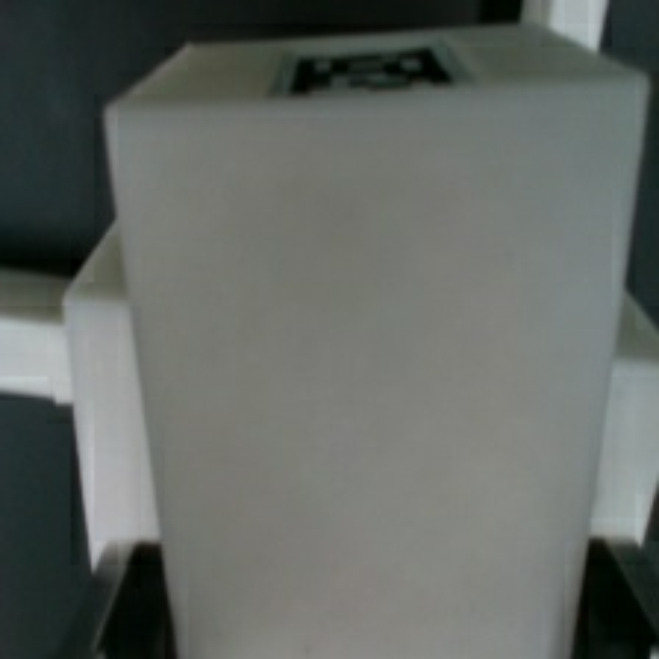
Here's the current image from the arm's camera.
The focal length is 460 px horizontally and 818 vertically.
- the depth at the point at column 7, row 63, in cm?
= 19.7
